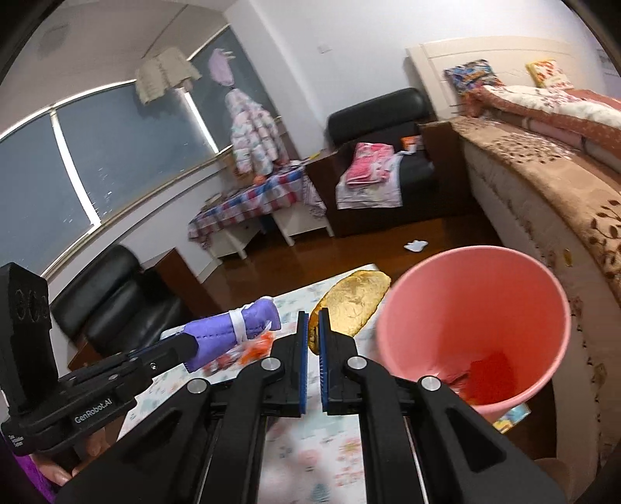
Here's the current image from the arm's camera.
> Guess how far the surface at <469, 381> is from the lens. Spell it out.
twenty-nine centimetres
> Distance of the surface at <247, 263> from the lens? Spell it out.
two hundred centimetres
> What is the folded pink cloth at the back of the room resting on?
a black armchair
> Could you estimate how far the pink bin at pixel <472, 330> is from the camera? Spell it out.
thirty centimetres
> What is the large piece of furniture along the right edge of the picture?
It is a bed with a pale headboard.
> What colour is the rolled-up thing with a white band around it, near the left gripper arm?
It is purple.
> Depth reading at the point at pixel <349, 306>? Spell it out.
fourteen centimetres
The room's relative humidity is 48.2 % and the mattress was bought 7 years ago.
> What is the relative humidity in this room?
The relative humidity in the room is 48.2 %.
